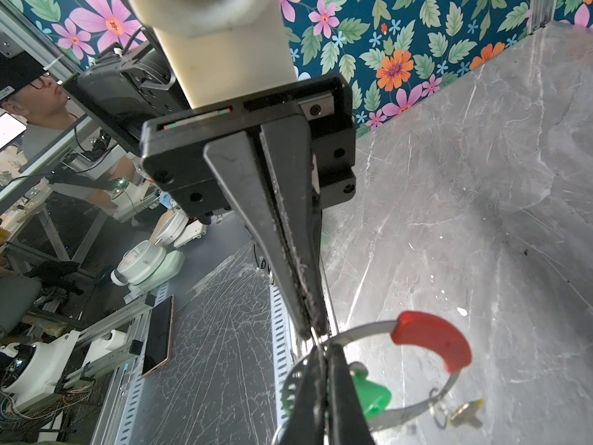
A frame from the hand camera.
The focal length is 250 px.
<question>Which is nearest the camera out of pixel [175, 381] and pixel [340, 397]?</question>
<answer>pixel [340, 397]</answer>
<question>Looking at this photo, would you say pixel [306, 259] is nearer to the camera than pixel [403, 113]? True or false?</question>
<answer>true</answer>
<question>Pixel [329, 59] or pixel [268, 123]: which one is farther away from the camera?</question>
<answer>pixel [329, 59]</answer>
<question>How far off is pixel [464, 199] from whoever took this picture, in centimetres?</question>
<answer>41.8 centimeters</answer>
